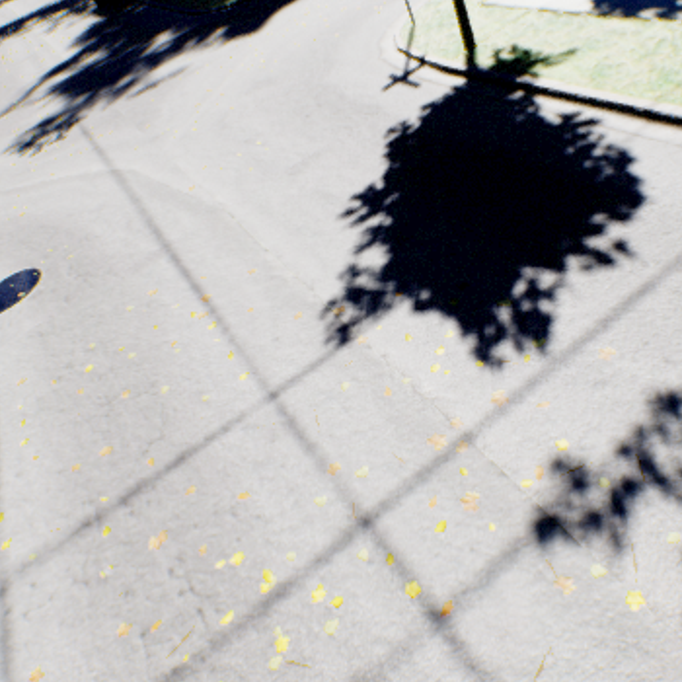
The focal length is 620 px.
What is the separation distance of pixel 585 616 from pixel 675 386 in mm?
1783

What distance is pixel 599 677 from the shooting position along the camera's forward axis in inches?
138

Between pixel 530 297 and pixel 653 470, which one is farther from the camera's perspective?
pixel 530 297

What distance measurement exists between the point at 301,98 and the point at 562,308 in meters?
8.06

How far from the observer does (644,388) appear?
4539 millimetres

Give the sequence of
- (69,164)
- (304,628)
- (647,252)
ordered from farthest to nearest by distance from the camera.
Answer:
1. (69,164)
2. (647,252)
3. (304,628)

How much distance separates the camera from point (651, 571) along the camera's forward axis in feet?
12.2

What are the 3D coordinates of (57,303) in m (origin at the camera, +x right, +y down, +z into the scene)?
(-4.01, -0.61, 9.35)

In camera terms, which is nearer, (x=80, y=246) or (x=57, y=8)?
(x=80, y=246)

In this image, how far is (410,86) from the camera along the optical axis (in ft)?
33.3

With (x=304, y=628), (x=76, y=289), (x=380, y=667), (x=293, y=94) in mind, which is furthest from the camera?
(x=293, y=94)

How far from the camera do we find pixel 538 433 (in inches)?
183

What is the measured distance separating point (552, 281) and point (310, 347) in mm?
2469

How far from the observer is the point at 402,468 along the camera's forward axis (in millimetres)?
4954

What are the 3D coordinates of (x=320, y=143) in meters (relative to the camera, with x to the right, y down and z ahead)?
(-0.31, -3.23, 9.87)

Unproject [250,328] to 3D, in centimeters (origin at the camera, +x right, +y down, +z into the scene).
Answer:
(-97, -18, 704)

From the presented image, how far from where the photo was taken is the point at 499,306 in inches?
225

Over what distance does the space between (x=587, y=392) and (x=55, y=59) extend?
26836mm

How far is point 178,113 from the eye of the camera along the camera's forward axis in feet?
45.1

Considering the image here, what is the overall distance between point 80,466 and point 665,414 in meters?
5.34

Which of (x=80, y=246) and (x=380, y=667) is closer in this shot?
(x=380, y=667)

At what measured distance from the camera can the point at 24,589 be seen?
5688 mm

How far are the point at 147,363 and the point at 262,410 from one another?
1.98 metres
